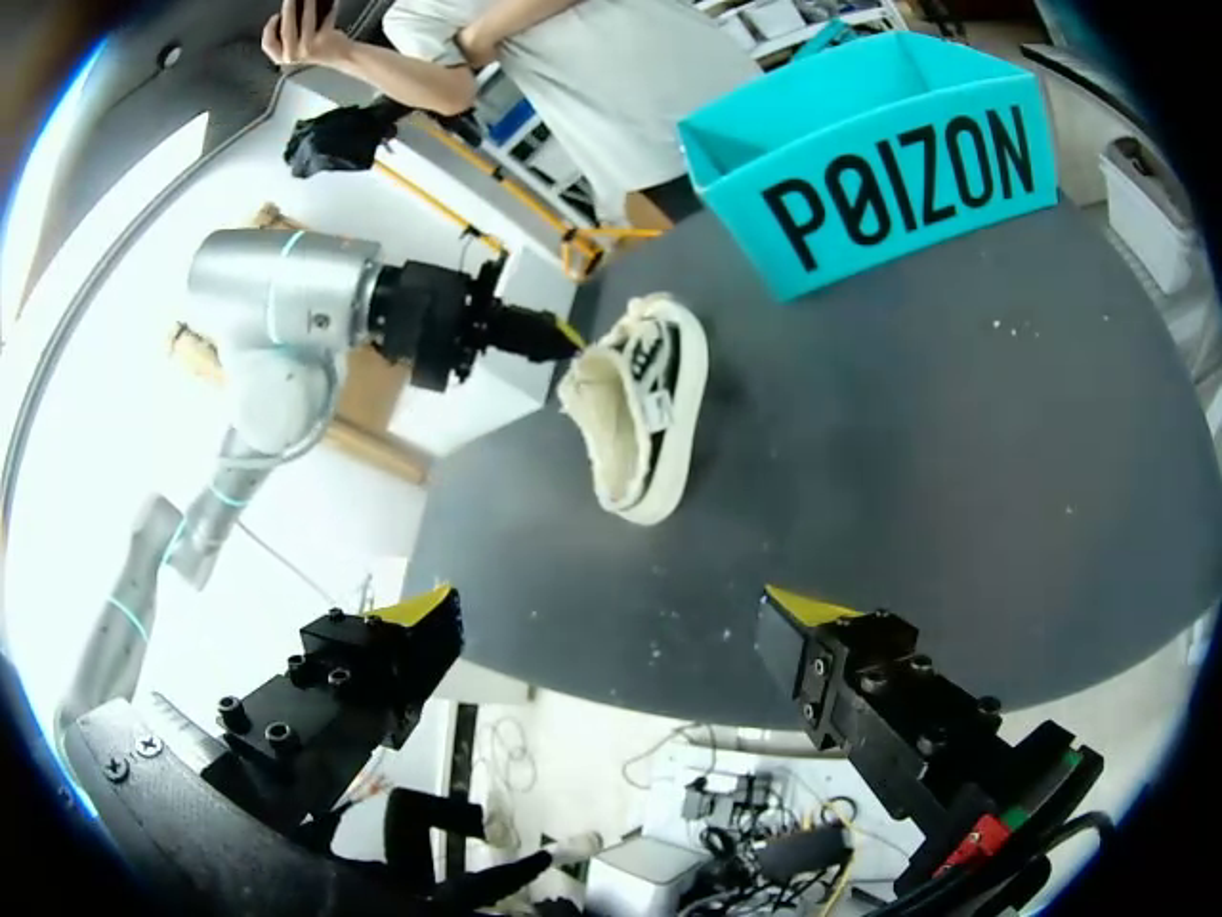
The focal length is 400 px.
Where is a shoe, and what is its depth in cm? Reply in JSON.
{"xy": [631, 392], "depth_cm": 34.1}
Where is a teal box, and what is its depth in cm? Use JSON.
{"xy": [812, 209], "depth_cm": 27.4}
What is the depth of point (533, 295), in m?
0.65
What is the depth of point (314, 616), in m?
1.13
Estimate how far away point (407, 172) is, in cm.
161.6
